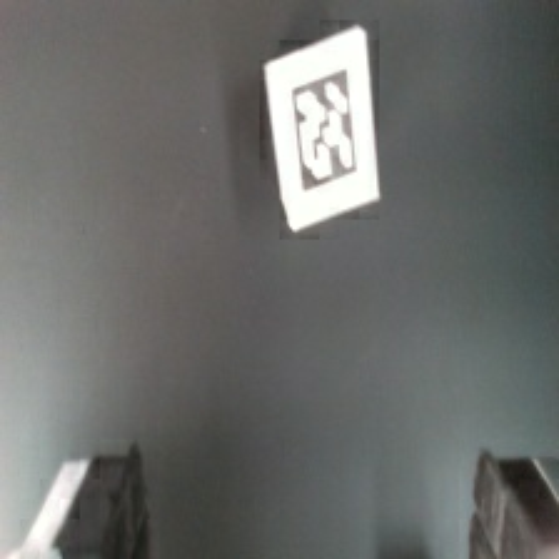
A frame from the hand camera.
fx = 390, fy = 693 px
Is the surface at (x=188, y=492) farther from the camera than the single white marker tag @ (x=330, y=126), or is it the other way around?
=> the surface at (x=188, y=492)
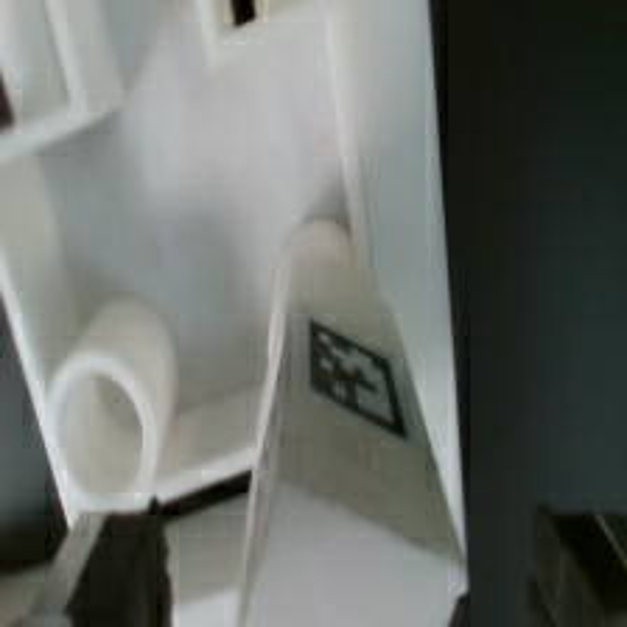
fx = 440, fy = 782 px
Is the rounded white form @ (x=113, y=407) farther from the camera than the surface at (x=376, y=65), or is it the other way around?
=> the rounded white form @ (x=113, y=407)
